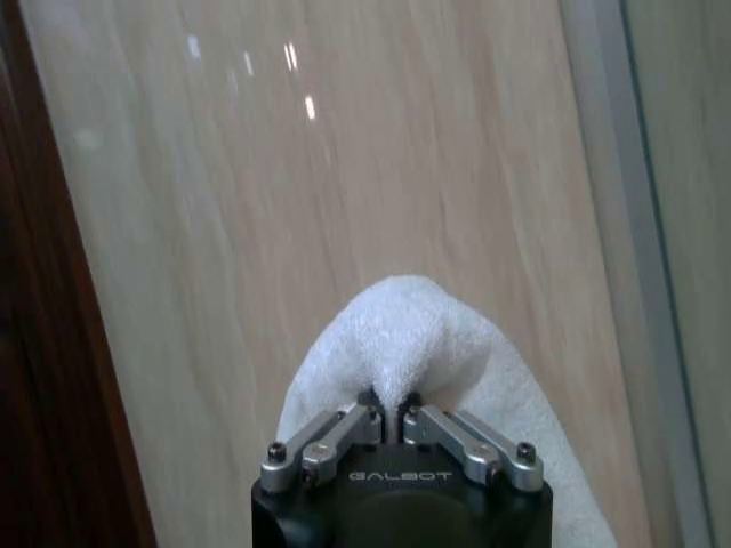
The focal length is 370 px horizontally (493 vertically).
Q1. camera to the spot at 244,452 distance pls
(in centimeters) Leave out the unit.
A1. 28.4

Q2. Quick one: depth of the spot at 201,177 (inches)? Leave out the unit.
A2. 10.8

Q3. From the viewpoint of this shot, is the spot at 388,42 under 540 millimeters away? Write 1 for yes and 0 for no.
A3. 1

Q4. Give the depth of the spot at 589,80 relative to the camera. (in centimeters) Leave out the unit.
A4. 24.7

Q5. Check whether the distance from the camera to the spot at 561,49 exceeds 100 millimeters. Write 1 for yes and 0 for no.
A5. 1

